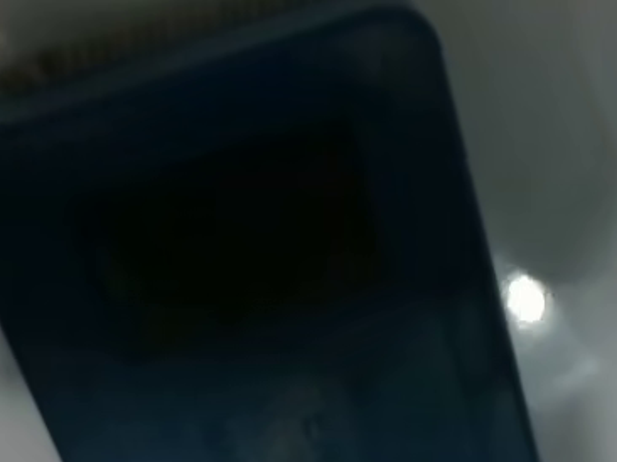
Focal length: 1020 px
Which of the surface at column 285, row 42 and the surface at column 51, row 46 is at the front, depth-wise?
Comparing the surface at column 285, row 42 with the surface at column 51, row 46, the nearer to the camera is the surface at column 285, row 42.
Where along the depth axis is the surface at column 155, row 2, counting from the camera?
The z-distance from the camera to the surface at column 155, row 2 is 140 millimetres.
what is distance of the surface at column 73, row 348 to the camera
The depth of the surface at column 73, row 348 is 125 millimetres.
